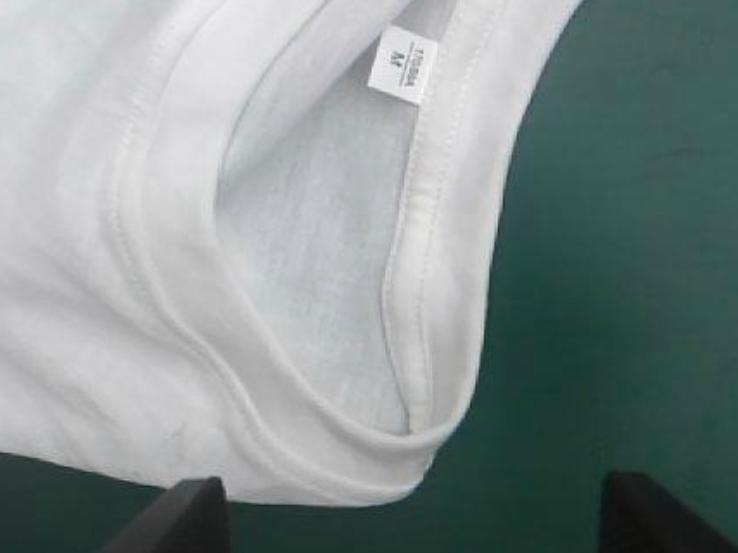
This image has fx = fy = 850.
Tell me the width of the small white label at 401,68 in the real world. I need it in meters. 0.014 m
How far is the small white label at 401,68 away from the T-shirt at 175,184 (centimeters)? 6.5 cm
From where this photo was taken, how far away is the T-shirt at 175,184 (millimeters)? 220 mm
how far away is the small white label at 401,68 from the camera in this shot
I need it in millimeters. 211 mm
